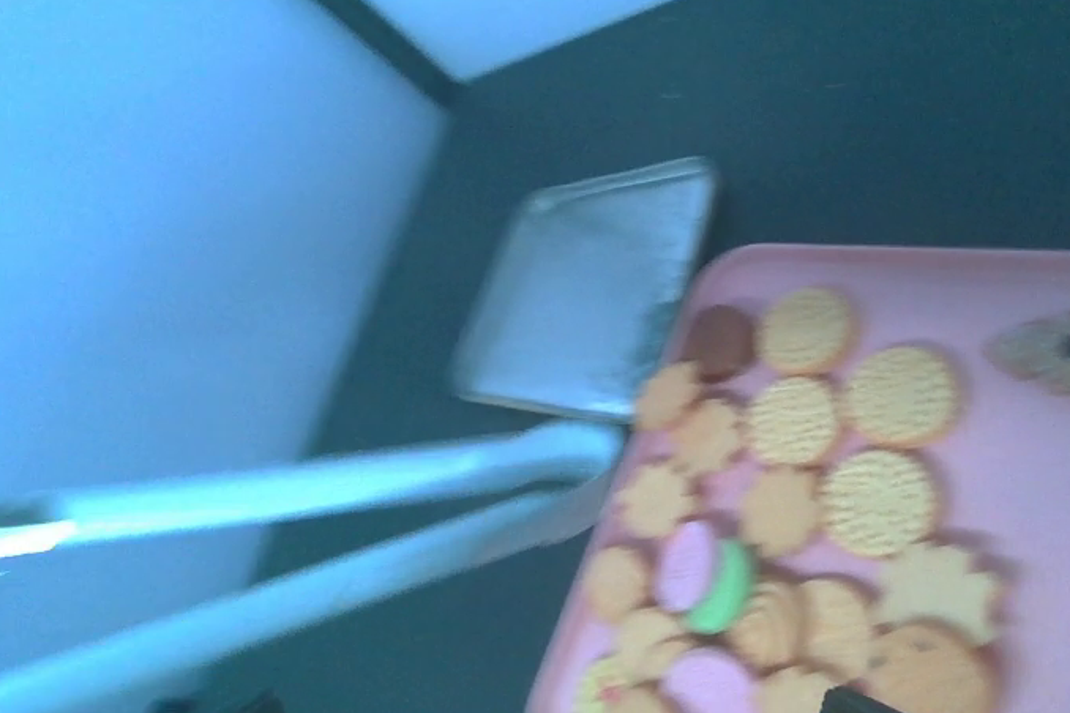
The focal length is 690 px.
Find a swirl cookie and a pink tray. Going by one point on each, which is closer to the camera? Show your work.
Swirl cookie: at (903, 390), depth ≈ 29.8 cm
Pink tray: at (1051, 464), depth ≈ 25.9 cm
Depths: 25.9 < 29.8
Closer: pink tray
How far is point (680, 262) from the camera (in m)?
0.427
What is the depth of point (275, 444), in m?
0.724
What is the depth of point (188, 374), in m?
0.663
